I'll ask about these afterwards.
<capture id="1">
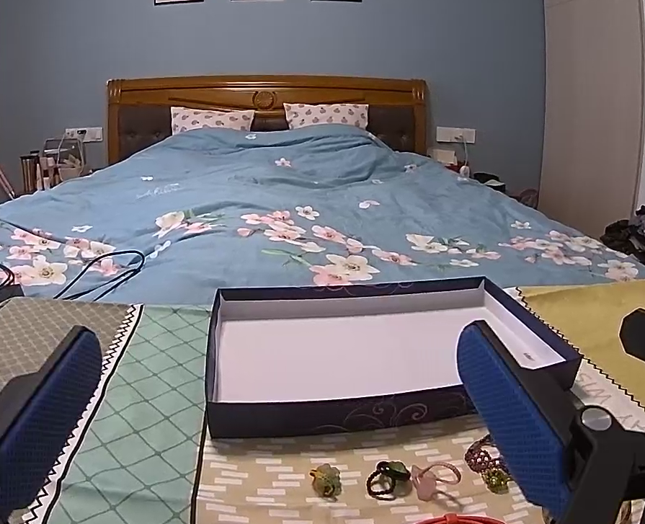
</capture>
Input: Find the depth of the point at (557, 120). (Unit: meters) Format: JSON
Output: {"estimate_m": 2.41}
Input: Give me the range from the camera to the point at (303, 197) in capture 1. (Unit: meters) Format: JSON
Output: {"estimate_m": 1.25}
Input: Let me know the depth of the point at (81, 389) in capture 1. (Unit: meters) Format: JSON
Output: {"estimate_m": 0.09}
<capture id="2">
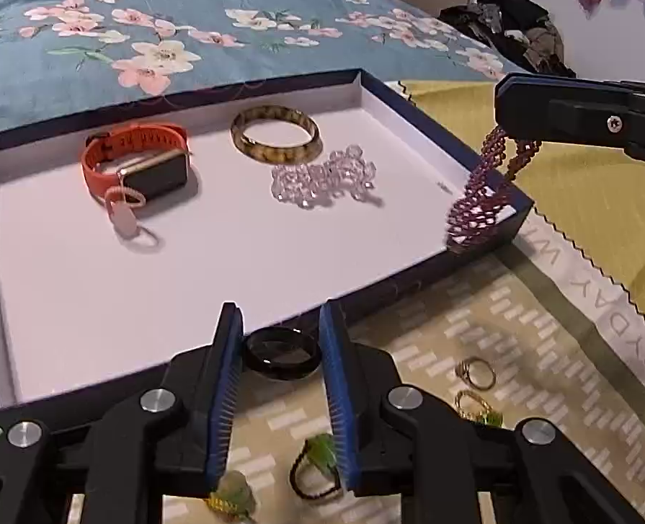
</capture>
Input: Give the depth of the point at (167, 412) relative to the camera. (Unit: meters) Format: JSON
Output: {"estimate_m": 0.08}
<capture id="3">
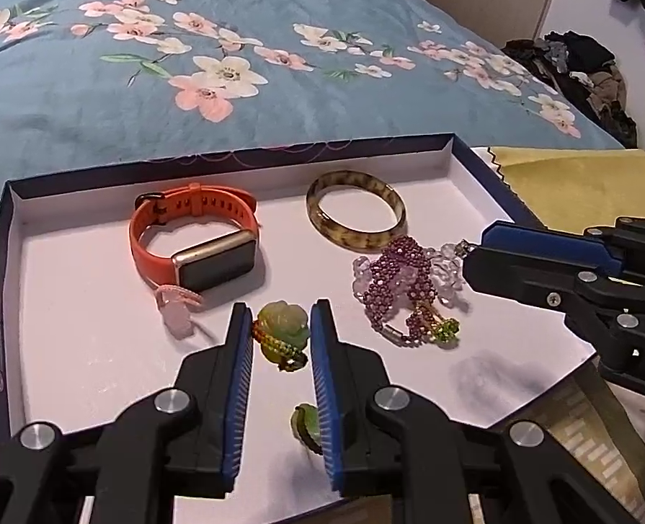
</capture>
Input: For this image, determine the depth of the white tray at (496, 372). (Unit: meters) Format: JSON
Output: {"estimate_m": 0.22}
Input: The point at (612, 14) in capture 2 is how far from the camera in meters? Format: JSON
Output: {"estimate_m": 1.22}
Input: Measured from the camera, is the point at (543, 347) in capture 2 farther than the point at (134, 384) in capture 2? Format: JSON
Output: {"estimate": true}
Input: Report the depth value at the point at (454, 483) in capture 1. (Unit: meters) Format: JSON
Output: {"estimate_m": 0.25}
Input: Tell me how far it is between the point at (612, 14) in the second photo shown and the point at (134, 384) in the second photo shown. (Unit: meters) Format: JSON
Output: {"estimate_m": 1.86}
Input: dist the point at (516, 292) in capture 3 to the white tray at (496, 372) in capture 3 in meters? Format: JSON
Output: {"estimate_m": 0.08}
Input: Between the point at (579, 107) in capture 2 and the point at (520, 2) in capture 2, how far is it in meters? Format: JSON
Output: {"estimate_m": 1.83}
